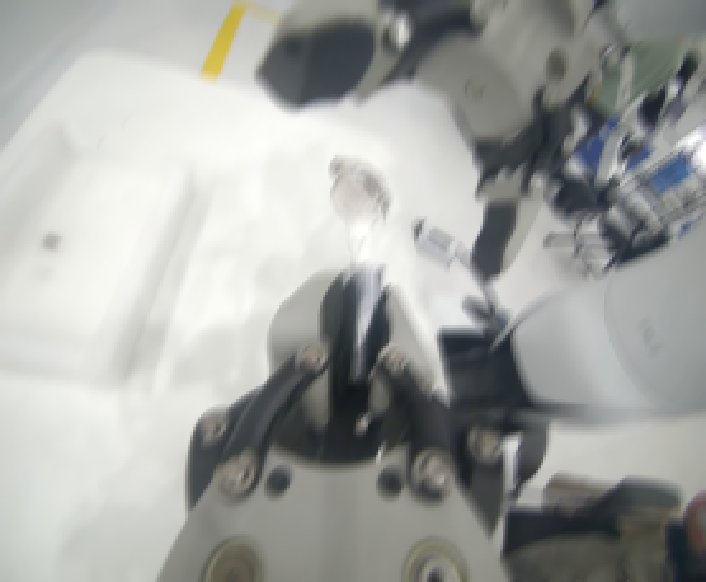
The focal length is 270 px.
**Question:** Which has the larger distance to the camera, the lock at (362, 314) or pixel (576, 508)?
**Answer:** pixel (576, 508)

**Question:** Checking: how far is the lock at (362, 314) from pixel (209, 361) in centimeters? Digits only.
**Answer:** 23.2

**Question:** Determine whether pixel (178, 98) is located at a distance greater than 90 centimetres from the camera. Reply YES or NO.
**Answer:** NO

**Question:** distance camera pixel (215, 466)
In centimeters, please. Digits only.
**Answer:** 6.2

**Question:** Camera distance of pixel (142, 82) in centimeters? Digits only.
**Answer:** 39.9

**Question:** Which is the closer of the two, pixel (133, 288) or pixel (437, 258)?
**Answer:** pixel (133, 288)

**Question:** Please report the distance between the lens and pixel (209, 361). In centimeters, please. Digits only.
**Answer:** 27.7

